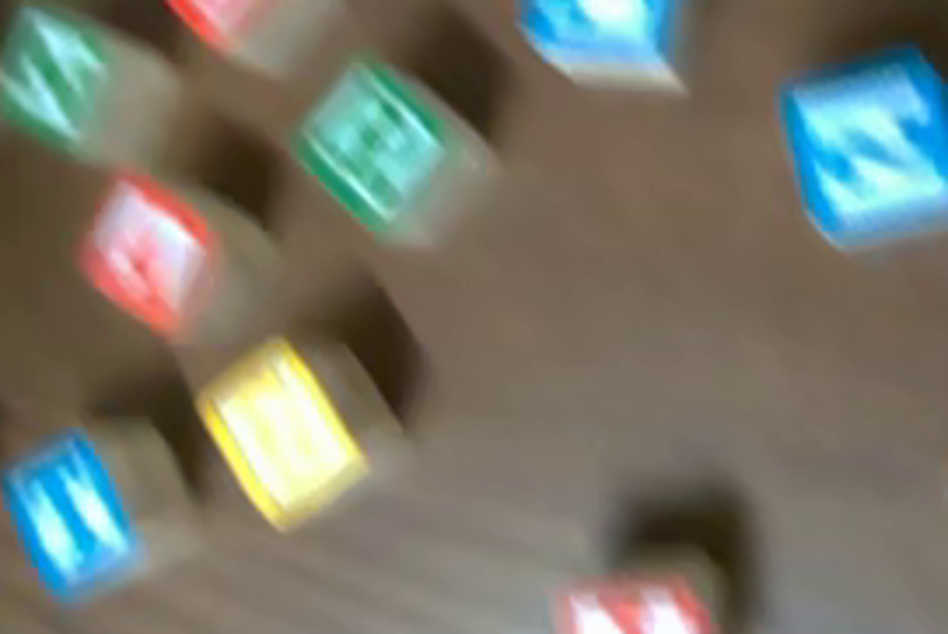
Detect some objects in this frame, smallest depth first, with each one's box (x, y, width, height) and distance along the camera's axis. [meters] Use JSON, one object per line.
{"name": "green cube", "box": [297, 60, 196, 185], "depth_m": 0.262}
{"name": "yellow cube", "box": [199, 340, 200, 189], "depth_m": 0.265}
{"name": "red cube", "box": [80, 172, 193, 171], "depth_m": 0.278}
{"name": "blue cube", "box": [0, 431, 140, 168], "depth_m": 0.285}
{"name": "green cube", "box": [0, 0, 178, 165], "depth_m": 0.291}

